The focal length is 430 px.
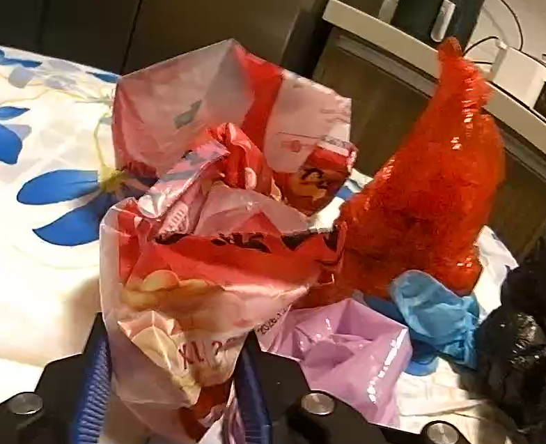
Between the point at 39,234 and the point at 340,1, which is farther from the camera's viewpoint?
the point at 340,1

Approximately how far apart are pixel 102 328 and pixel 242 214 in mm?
50

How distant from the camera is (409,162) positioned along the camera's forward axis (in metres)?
0.157

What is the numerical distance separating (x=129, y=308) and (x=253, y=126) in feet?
0.351

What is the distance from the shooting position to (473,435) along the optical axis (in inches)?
7.26

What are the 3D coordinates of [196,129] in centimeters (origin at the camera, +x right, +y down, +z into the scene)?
(-2.9, -3.6, 15.9)

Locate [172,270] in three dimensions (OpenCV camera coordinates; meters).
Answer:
(-0.024, 0.012, 0.099)

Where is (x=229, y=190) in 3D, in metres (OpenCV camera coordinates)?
(-0.013, -0.010, 0.129)

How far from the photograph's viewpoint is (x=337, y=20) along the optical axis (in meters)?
0.792

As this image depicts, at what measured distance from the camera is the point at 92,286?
6.34 inches

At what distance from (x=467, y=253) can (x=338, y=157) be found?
8.1cm

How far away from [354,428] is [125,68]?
97.5 cm

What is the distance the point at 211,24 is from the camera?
781 millimetres

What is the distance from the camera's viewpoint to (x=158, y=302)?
0.097 m

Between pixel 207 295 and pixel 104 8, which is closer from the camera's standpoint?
pixel 207 295

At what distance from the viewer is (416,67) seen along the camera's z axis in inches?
30.87

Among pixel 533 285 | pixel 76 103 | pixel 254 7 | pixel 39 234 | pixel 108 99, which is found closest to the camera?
pixel 39 234

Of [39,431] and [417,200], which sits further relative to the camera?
[417,200]

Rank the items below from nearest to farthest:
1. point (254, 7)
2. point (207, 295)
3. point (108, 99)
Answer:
point (207, 295) < point (108, 99) < point (254, 7)

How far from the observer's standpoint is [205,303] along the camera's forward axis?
98 mm

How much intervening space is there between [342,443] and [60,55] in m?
1.162

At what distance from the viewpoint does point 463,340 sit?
0.221m

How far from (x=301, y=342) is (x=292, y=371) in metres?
0.058
